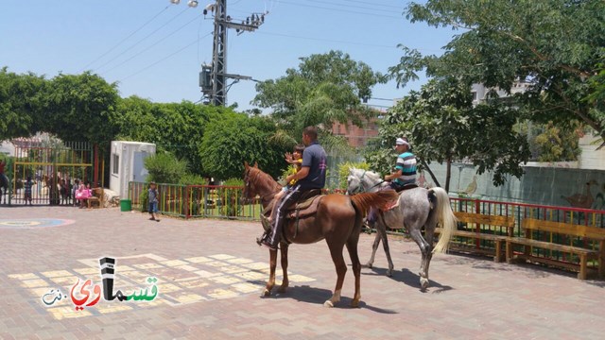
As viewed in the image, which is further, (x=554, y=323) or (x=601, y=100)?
(x=601, y=100)

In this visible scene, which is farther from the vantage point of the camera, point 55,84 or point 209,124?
point 209,124

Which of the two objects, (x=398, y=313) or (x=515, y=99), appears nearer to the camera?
(x=398, y=313)

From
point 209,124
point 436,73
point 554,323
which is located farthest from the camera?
point 209,124

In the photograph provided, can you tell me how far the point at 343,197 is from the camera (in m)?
7.41

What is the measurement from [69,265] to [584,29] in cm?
1104

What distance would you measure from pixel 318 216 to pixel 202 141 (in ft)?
70.4

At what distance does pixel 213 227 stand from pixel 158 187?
14.5 ft

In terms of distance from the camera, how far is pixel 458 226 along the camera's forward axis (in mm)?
13016

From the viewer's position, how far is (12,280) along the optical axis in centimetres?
841

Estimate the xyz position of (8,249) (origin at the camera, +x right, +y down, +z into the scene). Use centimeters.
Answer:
(-646, 176, 1139)

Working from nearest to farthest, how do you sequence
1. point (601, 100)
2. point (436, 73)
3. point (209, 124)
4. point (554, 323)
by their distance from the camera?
point (554, 323) < point (601, 100) < point (436, 73) < point (209, 124)

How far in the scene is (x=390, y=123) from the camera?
1475 cm

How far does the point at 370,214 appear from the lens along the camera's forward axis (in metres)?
10.2

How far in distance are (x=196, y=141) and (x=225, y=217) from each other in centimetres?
1140

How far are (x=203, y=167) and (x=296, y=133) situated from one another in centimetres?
537

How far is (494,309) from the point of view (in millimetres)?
7402

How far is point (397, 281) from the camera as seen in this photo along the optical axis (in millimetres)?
9094

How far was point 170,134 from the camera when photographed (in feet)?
90.9

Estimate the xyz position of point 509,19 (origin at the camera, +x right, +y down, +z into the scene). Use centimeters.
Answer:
(432, -315, 1081)

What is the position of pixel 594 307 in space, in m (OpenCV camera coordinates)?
(4.31, 2.03, 7.65)

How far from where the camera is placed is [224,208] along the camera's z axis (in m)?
18.2

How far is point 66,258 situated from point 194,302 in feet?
14.8
